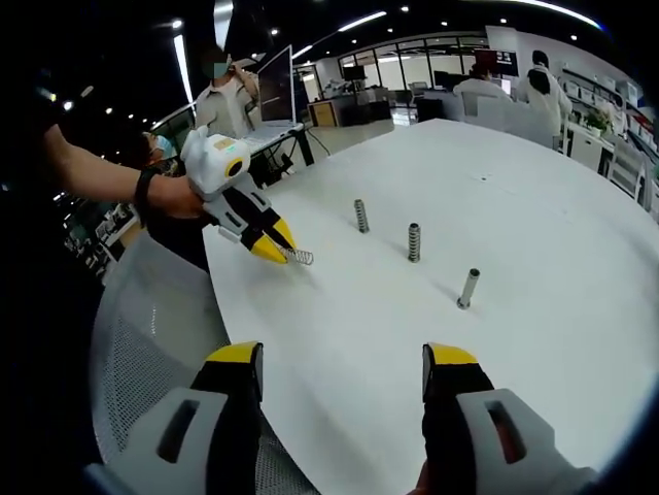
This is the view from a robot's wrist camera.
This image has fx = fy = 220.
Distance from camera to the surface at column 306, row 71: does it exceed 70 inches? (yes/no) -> Yes
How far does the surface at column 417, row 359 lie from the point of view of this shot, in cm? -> 19.6 centimeters
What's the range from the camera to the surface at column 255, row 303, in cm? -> 30.2 centimeters
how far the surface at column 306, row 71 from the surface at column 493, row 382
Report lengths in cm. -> 664.1 centimeters
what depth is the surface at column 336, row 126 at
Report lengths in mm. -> 4420 millimeters
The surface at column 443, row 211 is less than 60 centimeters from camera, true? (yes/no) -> Yes
